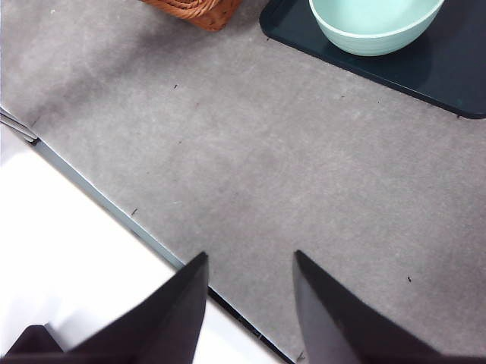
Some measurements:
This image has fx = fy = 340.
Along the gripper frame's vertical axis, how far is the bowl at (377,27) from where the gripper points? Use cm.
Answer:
9.1 cm up
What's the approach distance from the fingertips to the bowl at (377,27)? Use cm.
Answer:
approximately 28.2 cm
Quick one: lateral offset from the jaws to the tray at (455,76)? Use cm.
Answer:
18.8 cm to the right
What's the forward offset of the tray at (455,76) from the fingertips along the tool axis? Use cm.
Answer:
approximately 22.3 cm
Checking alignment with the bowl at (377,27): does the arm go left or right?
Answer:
right
